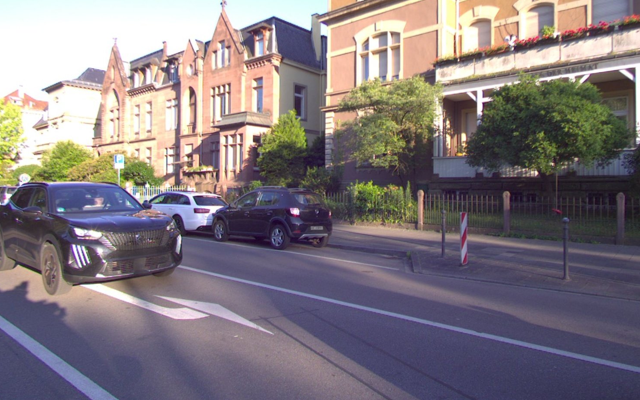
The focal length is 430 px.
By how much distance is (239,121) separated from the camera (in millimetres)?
27446

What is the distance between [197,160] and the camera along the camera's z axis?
1317 inches

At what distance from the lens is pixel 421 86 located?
15917 mm

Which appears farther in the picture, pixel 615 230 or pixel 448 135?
pixel 448 135

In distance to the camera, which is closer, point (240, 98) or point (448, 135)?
point (448, 135)

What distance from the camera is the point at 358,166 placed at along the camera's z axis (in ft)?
66.0

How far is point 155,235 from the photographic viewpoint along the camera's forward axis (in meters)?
6.33

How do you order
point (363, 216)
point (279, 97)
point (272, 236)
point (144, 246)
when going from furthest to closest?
point (279, 97) → point (363, 216) → point (272, 236) → point (144, 246)

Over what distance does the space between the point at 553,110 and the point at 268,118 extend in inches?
777

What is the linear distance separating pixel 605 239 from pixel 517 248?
8.18 feet

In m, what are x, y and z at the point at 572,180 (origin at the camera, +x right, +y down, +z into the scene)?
(8.95, -0.69, 15.30)

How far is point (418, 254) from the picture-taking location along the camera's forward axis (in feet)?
34.3

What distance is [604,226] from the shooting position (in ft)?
41.7

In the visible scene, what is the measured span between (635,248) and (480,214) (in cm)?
564

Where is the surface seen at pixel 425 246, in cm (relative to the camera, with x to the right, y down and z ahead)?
(282, 122, 1167)

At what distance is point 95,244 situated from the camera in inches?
227

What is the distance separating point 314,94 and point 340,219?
17.0 meters

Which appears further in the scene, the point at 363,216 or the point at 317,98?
the point at 317,98

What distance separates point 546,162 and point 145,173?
30.7m

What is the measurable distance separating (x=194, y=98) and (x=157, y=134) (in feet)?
21.0

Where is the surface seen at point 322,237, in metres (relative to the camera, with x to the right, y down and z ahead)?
(0.07, 0.94, 11.46)

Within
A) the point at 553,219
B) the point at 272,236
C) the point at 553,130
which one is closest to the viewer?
the point at 272,236

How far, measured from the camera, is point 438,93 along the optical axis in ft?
51.7
